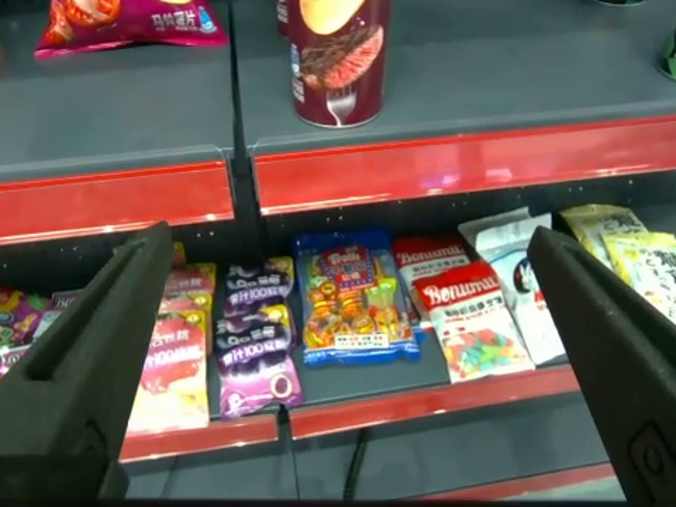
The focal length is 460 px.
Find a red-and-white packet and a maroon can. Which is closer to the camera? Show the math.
Red-and-white packet: at (462, 297), depth: about 67.3 cm
Maroon can: at (337, 27), depth: about 27.0 cm
Compare the depths: 27.0 < 67.3
Closer: maroon can
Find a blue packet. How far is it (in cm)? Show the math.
Pixel: (358, 333)
Opposite edges: (303, 301), (404, 293)
Size in the image = sqrt((404 - 303)^2 + (301 - 293)^2) = 101 px
Real size: about 15.4 cm
Distance = focal length * real size / size in the image = 460 * 15.4 / 101 = 70.1 cm
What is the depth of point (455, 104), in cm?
32.9
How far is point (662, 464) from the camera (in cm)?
7.7
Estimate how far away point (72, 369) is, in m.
0.08
